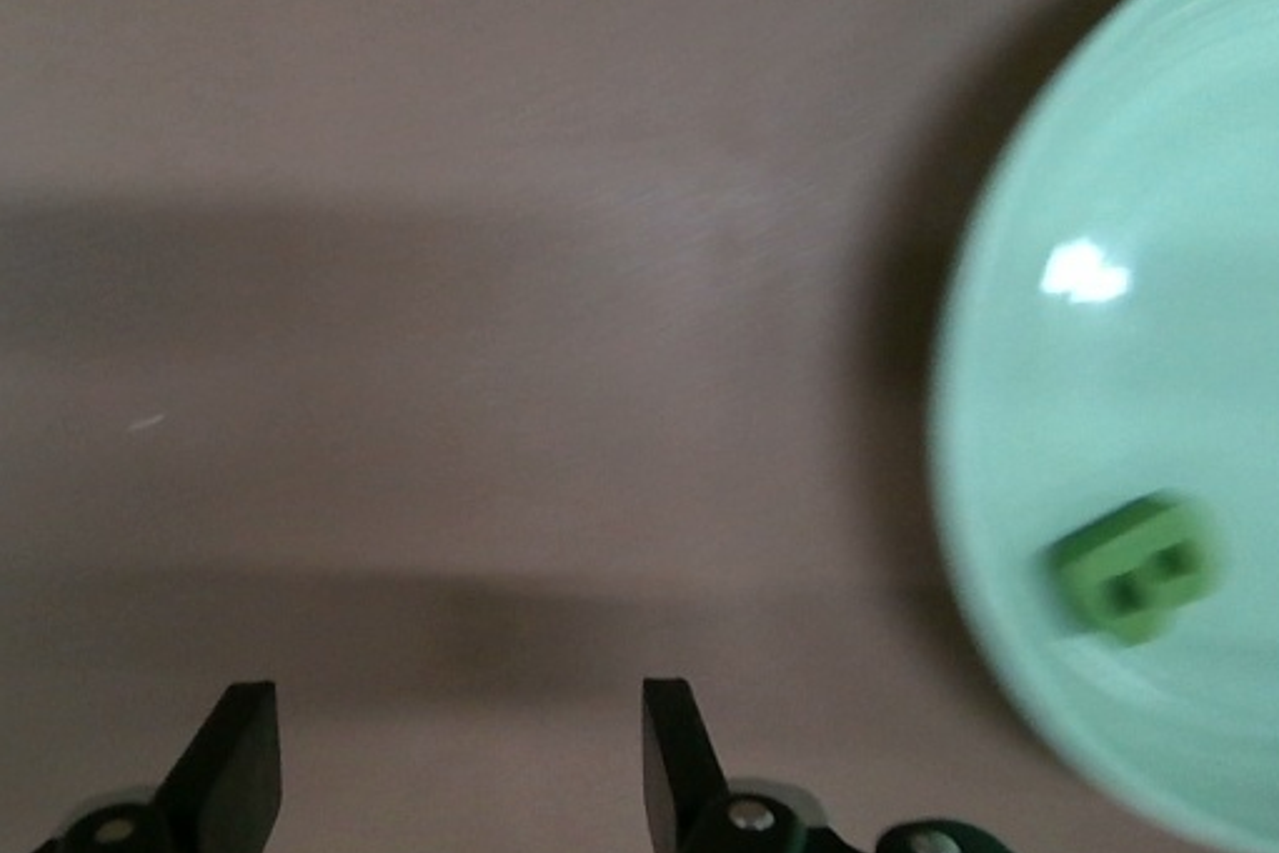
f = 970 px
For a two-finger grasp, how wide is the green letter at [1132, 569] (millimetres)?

Roughly 34mm.

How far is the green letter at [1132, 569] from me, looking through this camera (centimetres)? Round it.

Depth: 20cm.

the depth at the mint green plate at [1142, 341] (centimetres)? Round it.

Approximately 20cm.

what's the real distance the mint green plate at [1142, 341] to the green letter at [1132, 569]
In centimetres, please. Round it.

approx 5cm

